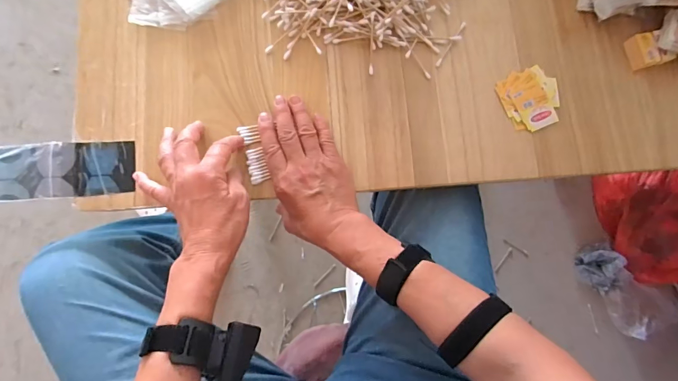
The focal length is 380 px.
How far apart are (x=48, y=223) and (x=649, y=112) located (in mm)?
1198

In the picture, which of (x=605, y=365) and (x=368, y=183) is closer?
(x=368, y=183)

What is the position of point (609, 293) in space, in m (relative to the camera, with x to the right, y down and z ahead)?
(0.675, 0.257, 0.914)

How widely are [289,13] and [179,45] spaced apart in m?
0.138

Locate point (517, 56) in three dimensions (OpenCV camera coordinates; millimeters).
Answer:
(229, -172, 487)

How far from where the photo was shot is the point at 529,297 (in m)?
0.955

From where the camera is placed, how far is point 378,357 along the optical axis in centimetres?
40.5

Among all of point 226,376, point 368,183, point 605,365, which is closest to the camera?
point 226,376

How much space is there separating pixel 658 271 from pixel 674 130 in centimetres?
61.7

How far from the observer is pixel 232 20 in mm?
483

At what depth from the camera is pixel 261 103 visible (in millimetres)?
466

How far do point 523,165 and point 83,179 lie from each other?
0.511 meters

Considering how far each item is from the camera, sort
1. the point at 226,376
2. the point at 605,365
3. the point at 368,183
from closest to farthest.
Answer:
the point at 226,376 < the point at 368,183 < the point at 605,365

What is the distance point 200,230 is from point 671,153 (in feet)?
1.847

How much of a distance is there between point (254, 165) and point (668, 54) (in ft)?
1.728

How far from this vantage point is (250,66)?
1.553 feet

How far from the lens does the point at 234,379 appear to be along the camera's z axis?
339 millimetres

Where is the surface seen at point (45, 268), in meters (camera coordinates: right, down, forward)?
(-0.311, 0.084, 0.416)

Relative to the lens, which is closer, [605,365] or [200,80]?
[200,80]

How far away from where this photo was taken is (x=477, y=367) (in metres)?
0.299

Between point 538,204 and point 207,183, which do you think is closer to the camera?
point 207,183

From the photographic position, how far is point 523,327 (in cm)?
29.3

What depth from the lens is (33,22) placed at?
1009 millimetres
